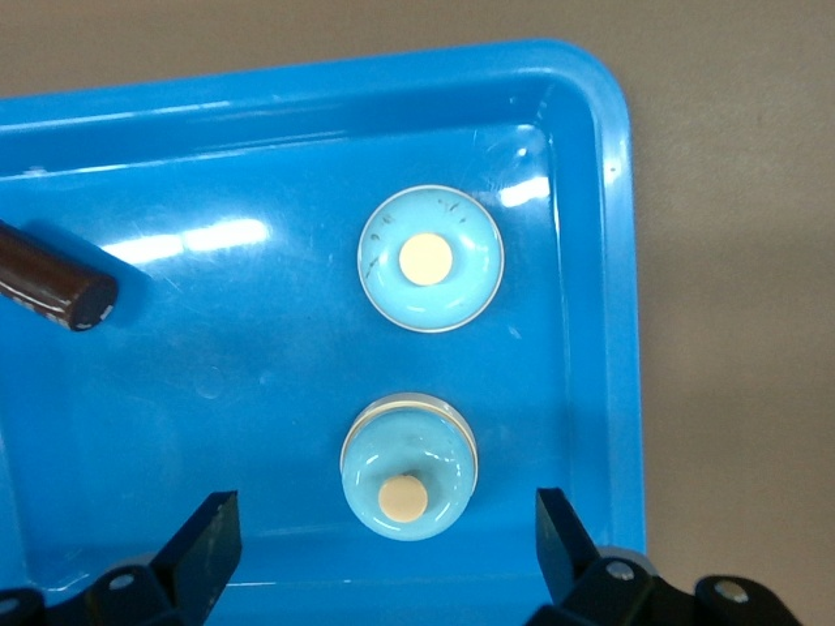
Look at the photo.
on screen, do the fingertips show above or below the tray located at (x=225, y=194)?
below
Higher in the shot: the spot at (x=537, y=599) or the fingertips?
the fingertips
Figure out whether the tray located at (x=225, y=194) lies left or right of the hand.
left
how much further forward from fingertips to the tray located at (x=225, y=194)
about 3.3 inches
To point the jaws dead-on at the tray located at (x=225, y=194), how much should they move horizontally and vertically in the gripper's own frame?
3.1 inches left and 4.2 inches up
